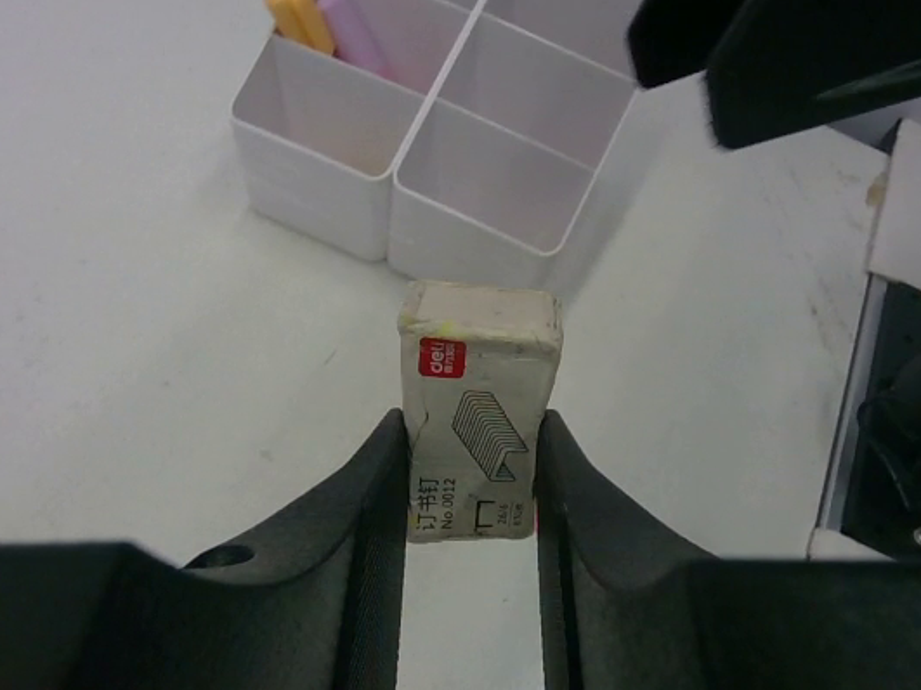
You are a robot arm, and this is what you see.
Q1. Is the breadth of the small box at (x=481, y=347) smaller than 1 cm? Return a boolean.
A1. false

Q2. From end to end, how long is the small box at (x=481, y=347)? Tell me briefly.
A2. Looks like 5.3 cm.

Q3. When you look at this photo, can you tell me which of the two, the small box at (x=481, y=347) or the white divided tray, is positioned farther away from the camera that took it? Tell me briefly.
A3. the white divided tray

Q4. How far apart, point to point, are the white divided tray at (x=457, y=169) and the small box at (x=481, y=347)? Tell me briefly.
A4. 27.8 cm

